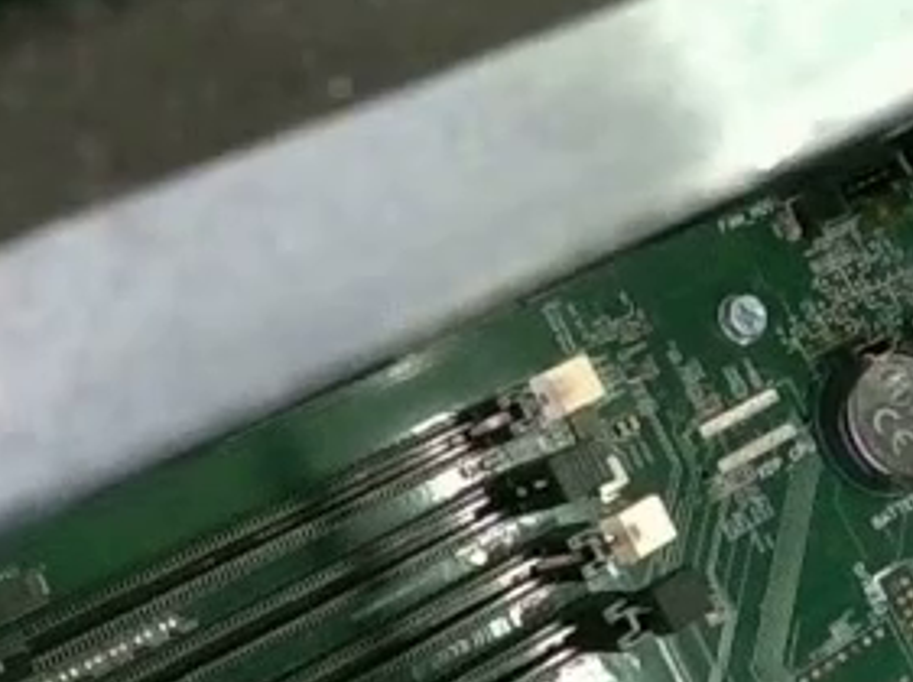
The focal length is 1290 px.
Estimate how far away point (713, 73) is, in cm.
3.1
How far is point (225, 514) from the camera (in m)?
0.171
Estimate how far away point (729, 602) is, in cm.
18.6
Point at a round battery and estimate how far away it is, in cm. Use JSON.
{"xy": [898, 407], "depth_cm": 19.5}
